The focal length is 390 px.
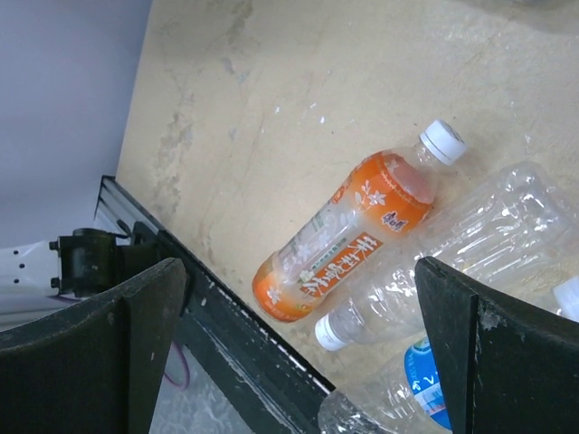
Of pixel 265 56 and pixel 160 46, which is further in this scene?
pixel 160 46

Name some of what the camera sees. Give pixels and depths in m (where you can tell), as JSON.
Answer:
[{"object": "black rail", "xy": [221, 316], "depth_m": 0.499}, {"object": "orange-label bottle", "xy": [347, 235], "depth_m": 0.293}, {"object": "clear bottle", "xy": [465, 258]}, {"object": "blue-label bottle", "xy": [419, 390], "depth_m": 0.243}]

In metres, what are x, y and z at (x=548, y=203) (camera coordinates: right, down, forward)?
(0.138, -0.007, 0.201)

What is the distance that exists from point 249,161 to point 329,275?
0.211 meters

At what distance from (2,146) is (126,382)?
29.03 inches

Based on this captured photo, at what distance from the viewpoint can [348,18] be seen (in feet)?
1.236

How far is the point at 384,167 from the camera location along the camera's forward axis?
0.274m

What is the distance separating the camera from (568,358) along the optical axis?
0.062 metres

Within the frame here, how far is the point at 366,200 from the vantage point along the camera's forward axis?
0.277 meters

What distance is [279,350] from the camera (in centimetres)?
42.1

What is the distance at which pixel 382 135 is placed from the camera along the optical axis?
34.5 cm

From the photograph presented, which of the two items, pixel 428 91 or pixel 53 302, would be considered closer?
pixel 428 91

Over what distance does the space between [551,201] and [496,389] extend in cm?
15.5

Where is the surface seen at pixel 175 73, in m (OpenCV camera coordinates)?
(-0.178, -0.224, 0.618)

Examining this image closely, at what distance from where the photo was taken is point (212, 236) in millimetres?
528

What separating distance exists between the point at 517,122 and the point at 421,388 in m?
0.192

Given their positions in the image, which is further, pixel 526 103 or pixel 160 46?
pixel 160 46

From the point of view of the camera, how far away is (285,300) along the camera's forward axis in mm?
339
